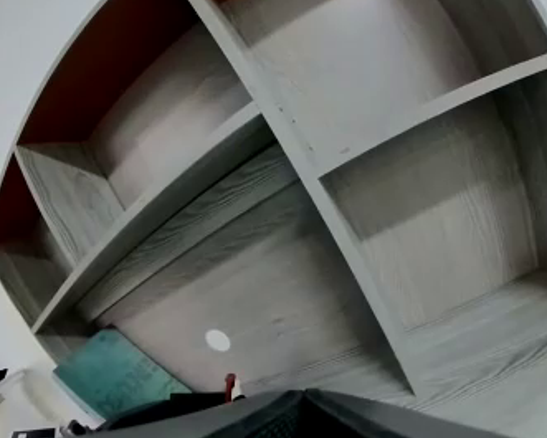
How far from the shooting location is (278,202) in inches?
13.30

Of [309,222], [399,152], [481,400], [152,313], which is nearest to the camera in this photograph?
[481,400]

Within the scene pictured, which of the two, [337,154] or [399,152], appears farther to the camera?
[399,152]

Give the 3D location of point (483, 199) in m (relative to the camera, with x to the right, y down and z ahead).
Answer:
(0.269, -0.037, 0.263)

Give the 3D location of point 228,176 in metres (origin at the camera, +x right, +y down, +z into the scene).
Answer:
(-0.057, -0.056, 0.327)

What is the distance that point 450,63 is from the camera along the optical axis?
0.801 ft

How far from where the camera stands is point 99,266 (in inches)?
13.25

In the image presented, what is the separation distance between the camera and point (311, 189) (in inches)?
7.58

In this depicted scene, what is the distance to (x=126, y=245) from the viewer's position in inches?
13.19

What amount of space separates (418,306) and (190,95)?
1.449 feet

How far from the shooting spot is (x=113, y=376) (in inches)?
15.56

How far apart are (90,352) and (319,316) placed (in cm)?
46.2

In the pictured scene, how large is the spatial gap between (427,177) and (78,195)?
48.4 cm

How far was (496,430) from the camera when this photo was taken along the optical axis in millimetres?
120

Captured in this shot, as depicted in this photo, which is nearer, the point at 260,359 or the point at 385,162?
the point at 385,162

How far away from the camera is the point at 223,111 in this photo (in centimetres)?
33.0

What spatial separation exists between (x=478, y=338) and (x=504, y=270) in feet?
0.385

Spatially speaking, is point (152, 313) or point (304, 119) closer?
point (304, 119)

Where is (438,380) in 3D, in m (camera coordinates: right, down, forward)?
(0.190, 0.182, 0.210)

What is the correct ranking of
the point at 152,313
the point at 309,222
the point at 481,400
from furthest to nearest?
the point at 152,313
the point at 309,222
the point at 481,400

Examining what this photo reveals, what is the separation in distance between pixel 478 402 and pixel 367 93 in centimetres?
36.6

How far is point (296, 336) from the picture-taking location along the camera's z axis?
37.5 cm

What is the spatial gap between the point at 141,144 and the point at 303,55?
262 millimetres
